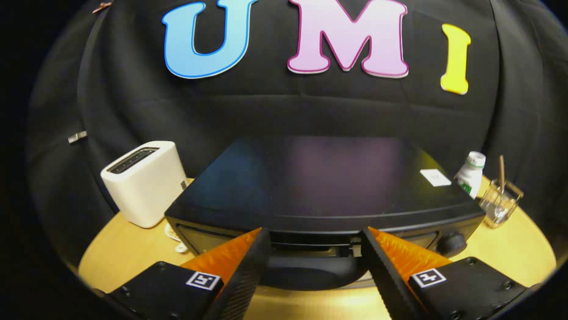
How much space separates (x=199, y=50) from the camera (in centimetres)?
50.4

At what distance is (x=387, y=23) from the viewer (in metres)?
0.42

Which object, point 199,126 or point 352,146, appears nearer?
point 352,146

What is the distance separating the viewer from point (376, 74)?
0.51m

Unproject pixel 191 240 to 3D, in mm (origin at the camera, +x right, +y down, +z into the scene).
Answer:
(-105, 101, 187)

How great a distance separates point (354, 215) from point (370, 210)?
0.055 feet

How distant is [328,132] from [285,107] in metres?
0.16

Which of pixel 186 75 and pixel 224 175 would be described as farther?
pixel 186 75

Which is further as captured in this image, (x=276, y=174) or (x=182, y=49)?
(x=182, y=49)

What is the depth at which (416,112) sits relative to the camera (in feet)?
1.81

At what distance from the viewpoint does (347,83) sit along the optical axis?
53.3cm

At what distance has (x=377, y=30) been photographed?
0.44m

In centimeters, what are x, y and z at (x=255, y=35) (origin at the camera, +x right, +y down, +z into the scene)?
(-10.4, -41.7, 48.1)

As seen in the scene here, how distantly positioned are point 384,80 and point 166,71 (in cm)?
72.6

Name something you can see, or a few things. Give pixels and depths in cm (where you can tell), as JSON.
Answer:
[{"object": "black toaster oven", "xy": [318, 184], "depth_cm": 21.2}, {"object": "white slot toaster", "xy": [145, 182]}, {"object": "small white sticker", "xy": [434, 178], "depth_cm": 19.9}, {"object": "round black knob", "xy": [451, 242], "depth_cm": 13.5}, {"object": "white bottle", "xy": [471, 168], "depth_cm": 24.4}, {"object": "clear glass", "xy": [499, 203]}]

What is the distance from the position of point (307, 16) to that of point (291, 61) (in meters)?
0.18

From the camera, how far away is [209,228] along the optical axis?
0.537ft

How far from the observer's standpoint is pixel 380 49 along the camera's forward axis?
46.8 centimetres
